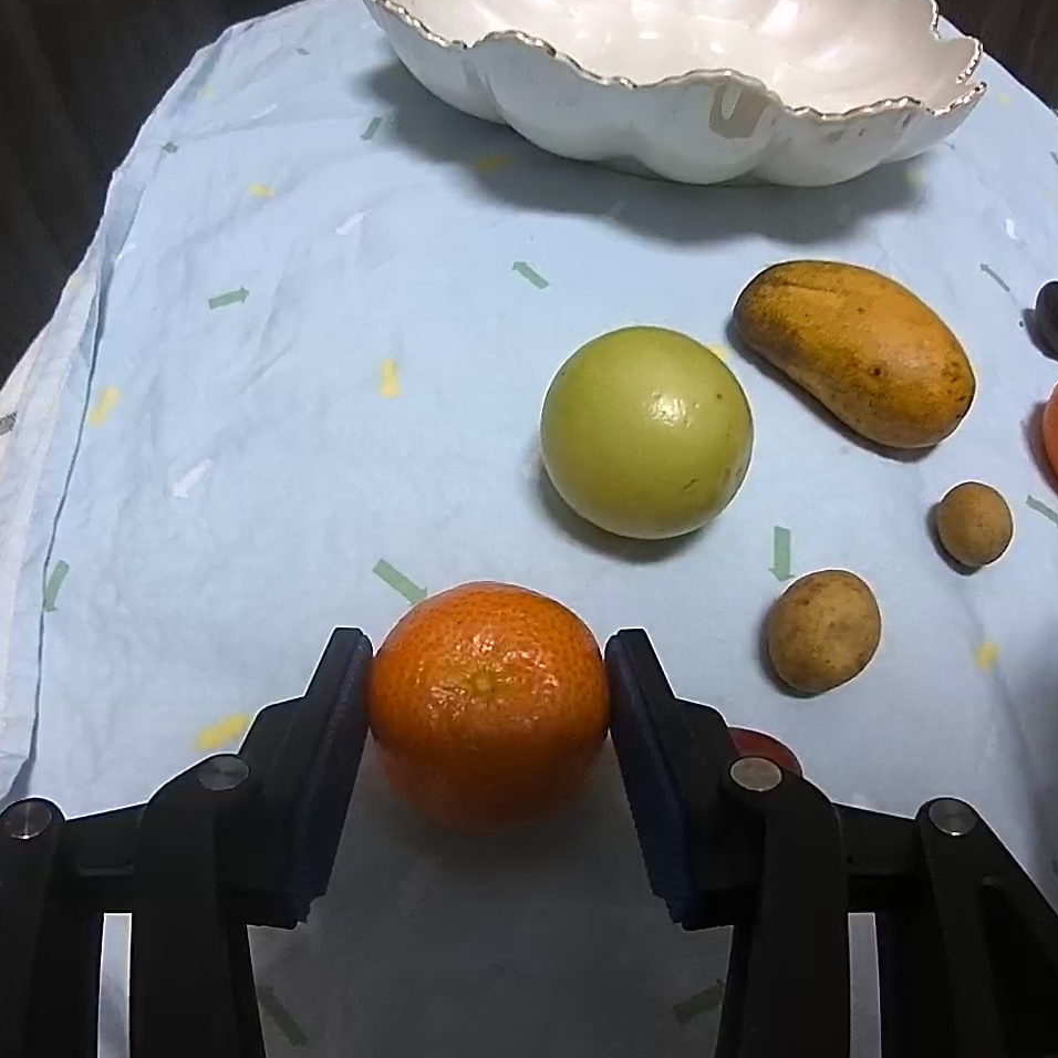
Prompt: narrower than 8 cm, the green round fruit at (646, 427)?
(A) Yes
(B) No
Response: A

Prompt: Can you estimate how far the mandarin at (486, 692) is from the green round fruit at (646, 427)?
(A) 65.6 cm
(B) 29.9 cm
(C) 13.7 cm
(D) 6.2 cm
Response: D

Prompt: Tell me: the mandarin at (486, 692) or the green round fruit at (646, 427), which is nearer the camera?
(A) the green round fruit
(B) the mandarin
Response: B

